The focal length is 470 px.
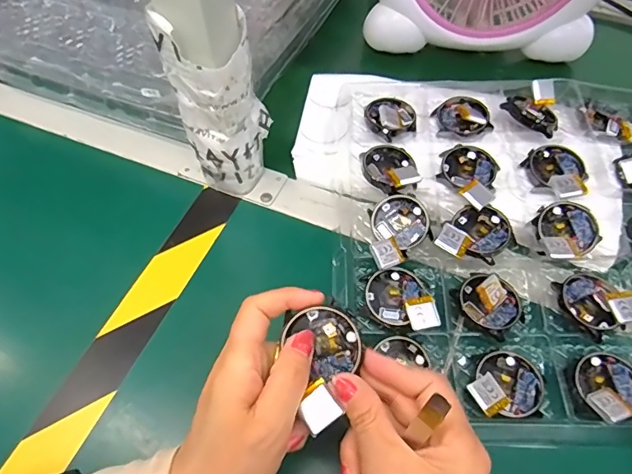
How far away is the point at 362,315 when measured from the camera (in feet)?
1.170

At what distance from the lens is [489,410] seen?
11.85 inches

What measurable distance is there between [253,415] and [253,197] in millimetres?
238

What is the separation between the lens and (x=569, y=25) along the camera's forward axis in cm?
50.9

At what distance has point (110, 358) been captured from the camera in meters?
0.857

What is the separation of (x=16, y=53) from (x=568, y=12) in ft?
1.849

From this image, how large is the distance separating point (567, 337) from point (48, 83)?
53.5 centimetres

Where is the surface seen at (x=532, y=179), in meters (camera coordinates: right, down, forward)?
(0.180, -0.048, 0.391)

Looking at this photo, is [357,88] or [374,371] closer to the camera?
[374,371]

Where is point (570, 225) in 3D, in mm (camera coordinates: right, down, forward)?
(201, -9, 369)

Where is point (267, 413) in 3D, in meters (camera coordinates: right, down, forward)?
(-0.024, 0.087, 0.230)

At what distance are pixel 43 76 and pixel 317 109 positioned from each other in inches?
11.08

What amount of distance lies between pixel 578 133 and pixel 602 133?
0.081 feet

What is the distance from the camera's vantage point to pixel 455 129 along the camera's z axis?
420mm

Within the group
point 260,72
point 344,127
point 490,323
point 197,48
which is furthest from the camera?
point 260,72

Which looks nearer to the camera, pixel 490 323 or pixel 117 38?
pixel 490 323

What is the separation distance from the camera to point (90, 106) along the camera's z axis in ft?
1.571

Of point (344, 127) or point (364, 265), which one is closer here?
point (364, 265)

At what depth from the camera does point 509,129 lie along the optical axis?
0.417m

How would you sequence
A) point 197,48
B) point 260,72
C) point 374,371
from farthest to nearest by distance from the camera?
point 260,72 > point 197,48 > point 374,371

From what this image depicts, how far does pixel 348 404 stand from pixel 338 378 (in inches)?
0.53

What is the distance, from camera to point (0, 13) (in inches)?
19.16

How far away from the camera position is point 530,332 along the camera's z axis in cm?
34.2
